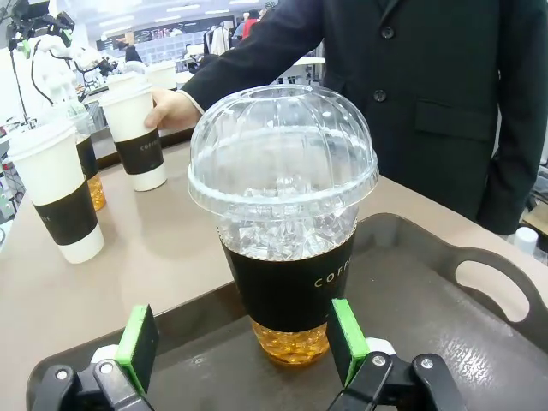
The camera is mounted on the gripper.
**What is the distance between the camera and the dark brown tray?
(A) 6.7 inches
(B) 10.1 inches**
B

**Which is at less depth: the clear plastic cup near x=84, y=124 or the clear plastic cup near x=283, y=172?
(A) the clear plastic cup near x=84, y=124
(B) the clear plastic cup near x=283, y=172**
B

